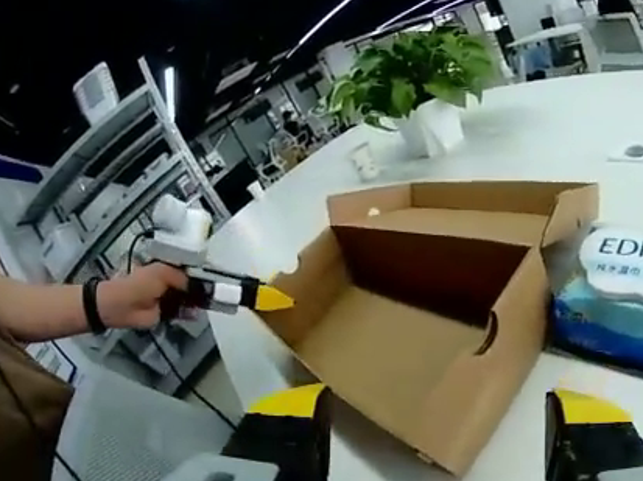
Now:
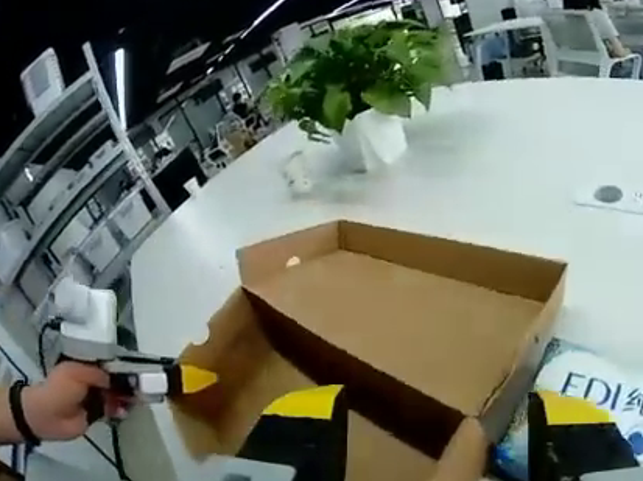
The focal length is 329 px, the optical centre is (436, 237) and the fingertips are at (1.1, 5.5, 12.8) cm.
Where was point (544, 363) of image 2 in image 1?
[585, 237]
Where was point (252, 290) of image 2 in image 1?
[343, 224]
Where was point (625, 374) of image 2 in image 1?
out of view
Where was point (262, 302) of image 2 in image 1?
[353, 231]
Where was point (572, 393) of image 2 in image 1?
[607, 249]
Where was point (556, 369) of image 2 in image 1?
[595, 237]
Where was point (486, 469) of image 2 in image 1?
[545, 338]
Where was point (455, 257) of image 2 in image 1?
[508, 194]
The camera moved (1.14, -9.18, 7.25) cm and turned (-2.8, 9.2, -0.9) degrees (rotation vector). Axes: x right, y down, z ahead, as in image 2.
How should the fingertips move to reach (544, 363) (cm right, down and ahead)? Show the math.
In image 1: (585, 237)
Lens distortion: too large to triangulate
Depth by eye ≈ 19.2 cm
Right of the camera ≈ 6.9 cm
Down from the camera ≈ 8.1 cm
Offset = (right, down, depth) - fingertips = (6.9, 8.1, 19.2) - (1.1, 5.5, 12.8) = (5.8, 2.6, 6.4) cm
Between the fingers? no
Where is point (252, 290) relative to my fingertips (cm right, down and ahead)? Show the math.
In image 1: (343, 224)
Lens distortion: too large to triangulate
Depth by eye ≈ 29.3 cm
Right of the camera ≈ -18.7 cm
Down from the camera ≈ 5.4 cm
Offset = (right, down, depth) - fingertips = (-18.7, 5.4, 29.3) - (1.1, 5.5, 12.8) = (-19.8, -0.1, 16.5) cm
Between the fingers? no
